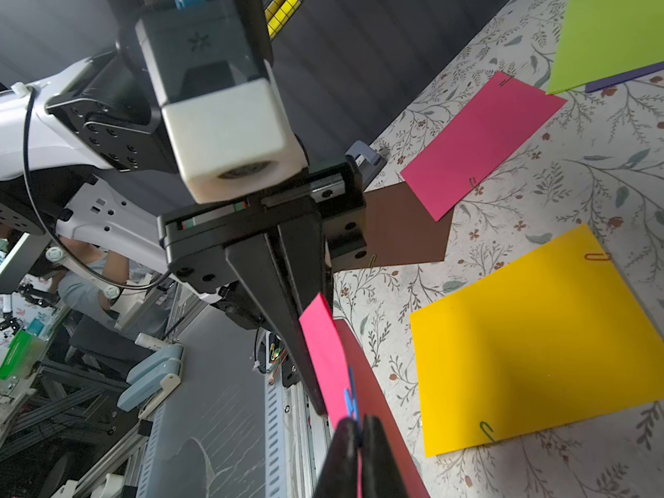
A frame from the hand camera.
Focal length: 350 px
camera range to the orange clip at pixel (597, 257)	29.2 centimetres
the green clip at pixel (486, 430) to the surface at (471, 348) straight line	7.1 centimetres
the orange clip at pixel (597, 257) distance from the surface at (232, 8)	33.5 centimetres
